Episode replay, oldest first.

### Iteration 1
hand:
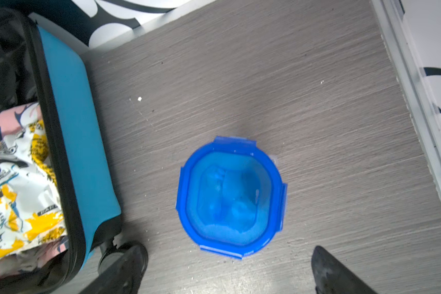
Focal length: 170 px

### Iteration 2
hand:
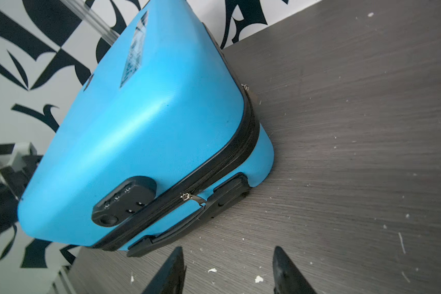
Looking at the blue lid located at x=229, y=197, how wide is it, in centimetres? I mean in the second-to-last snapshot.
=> 8.4 cm
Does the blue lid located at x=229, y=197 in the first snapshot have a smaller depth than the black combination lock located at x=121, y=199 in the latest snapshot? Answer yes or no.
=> Yes
